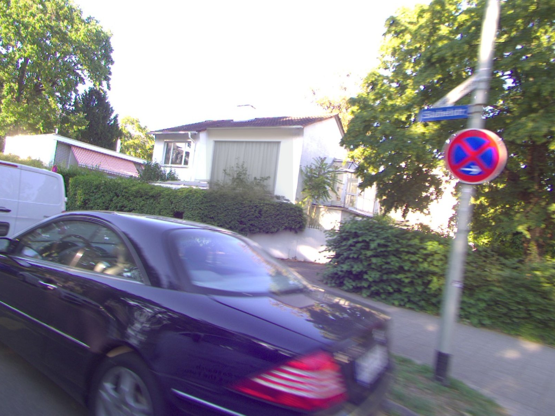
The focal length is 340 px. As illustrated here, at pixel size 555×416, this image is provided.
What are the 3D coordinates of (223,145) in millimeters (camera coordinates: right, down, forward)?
(-3224, -3570, 20255)

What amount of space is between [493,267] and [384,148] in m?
3.63

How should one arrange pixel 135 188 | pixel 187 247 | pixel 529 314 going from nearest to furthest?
pixel 187 247
pixel 529 314
pixel 135 188

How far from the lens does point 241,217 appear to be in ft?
45.2

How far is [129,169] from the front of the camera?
1365 inches

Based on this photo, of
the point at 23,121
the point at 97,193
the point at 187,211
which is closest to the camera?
the point at 187,211

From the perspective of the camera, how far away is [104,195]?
1620cm

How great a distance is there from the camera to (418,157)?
28.1 ft

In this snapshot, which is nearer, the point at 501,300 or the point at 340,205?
the point at 501,300

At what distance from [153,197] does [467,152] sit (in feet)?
43.9

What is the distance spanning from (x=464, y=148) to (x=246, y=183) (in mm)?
15684

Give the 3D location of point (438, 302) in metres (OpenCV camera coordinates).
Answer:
(3.73, 2.10, 8.01)

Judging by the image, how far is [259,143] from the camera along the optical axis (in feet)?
61.9

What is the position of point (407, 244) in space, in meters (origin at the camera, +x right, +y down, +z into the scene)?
(3.29, 0.91, 8.79)

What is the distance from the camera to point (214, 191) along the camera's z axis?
528 inches

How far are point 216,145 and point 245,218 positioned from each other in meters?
8.09

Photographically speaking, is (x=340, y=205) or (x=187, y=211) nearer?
(x=187, y=211)

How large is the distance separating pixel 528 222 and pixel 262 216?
8.85 metres

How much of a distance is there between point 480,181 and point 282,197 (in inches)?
477

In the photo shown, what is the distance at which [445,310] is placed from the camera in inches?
298

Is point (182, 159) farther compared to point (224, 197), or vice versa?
point (182, 159)

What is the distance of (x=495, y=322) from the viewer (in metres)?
7.33

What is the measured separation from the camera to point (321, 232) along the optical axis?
15892mm
